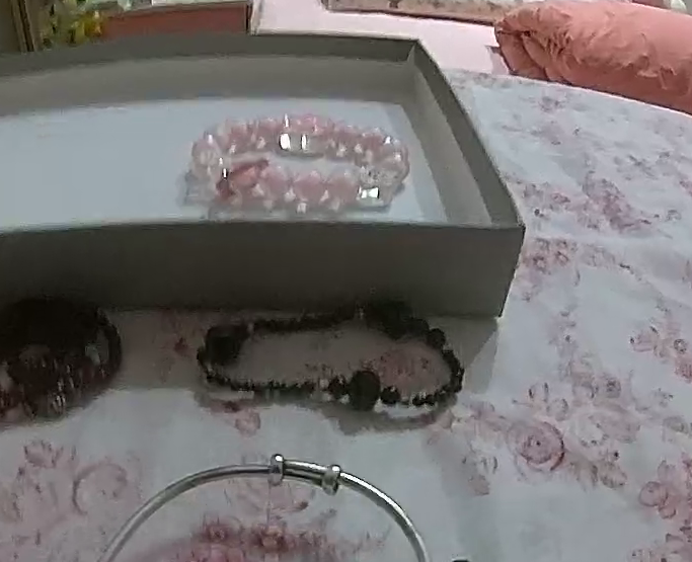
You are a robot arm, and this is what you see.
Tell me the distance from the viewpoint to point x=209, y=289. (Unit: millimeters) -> approximately 185 millimeters
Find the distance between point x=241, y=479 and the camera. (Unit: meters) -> approximately 0.145 meters
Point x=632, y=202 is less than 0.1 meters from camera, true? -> no
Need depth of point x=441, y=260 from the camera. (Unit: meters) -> approximately 0.183 meters
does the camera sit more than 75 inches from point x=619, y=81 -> no
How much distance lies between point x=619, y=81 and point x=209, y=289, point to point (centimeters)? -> approximately 109.5 centimeters
